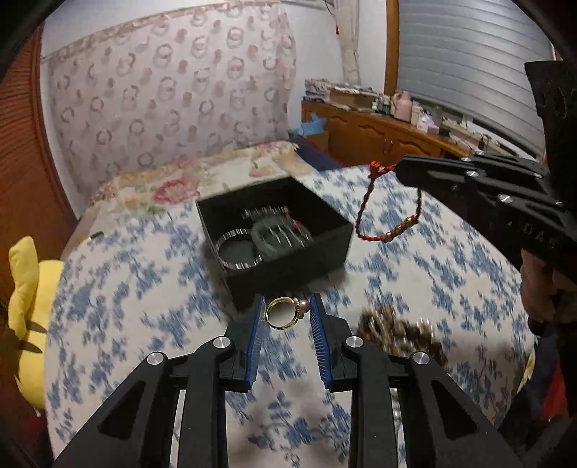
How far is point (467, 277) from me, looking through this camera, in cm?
22.3 centimeters
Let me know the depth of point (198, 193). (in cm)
93.3 centimeters
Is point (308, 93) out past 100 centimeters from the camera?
Yes
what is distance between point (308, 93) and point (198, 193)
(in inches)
68.3 inches
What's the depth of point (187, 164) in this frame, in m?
1.184 meters
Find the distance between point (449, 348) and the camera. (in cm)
15.9 centimeters
